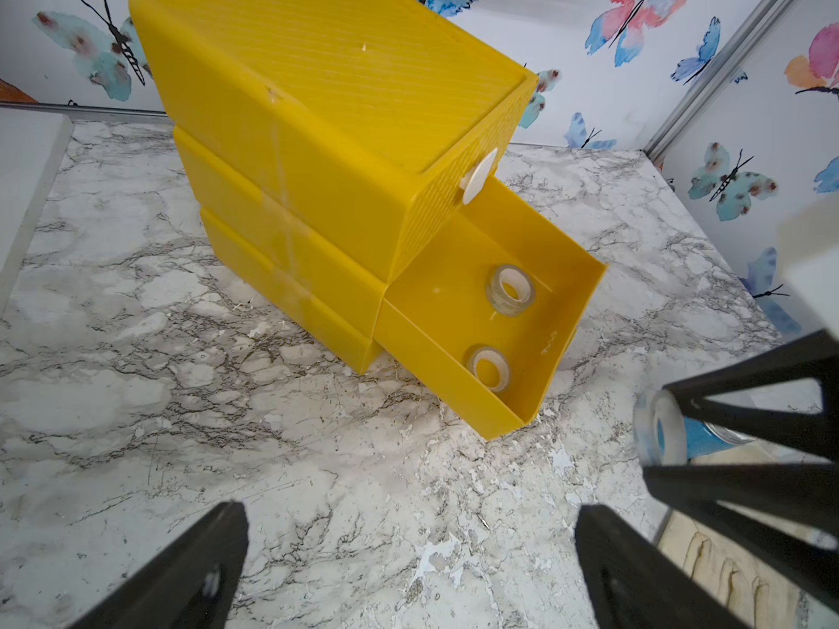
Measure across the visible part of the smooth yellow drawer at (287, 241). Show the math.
True size ≈ 19.2 cm
Opposite edges: (182, 157), (377, 312)
Size in pixels = √((377 − 182)² + (312 − 157)²) = 249 px
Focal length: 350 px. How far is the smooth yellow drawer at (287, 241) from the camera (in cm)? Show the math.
Depth = focal length × true size ÷ size in pixels = 350 × 19.2 ÷ 249 = 27.0 cm
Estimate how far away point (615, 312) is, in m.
0.49
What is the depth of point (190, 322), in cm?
35.1
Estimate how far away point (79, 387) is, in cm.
30.1
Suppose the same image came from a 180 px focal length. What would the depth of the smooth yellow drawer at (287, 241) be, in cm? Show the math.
Depth = focal length × true size ÷ size in pixels = 180 × 19.2 ÷ 249 = 13.9 cm
